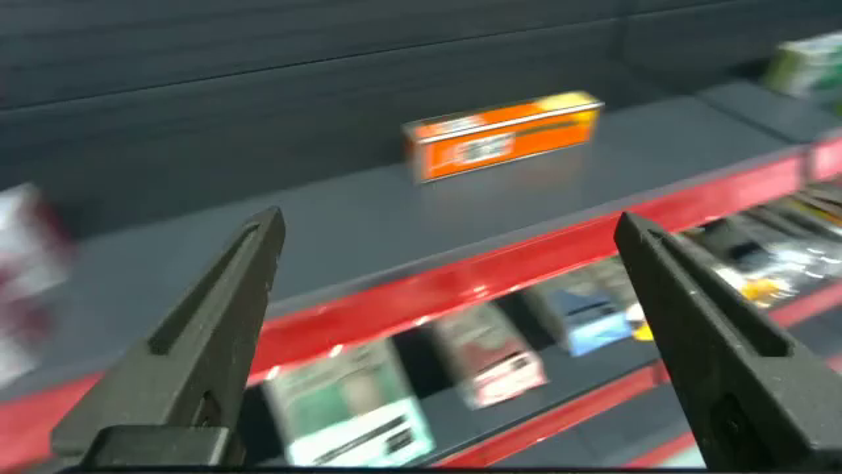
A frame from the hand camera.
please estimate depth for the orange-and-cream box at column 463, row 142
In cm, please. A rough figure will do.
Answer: 40 centimetres.
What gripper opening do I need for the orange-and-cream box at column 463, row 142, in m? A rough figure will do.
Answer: 0.05 metres.
